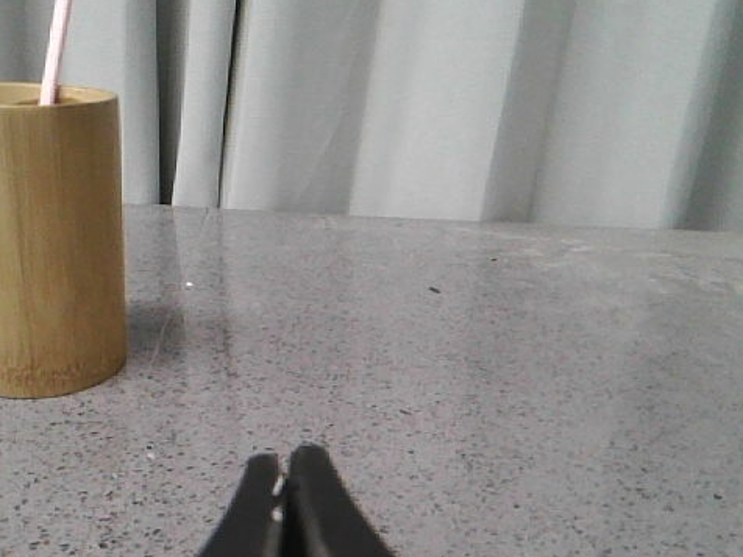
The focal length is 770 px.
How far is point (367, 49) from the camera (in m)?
0.67
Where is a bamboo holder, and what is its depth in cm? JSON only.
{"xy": [25, 175], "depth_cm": 30.7}
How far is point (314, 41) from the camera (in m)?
0.65
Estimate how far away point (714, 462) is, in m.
0.33
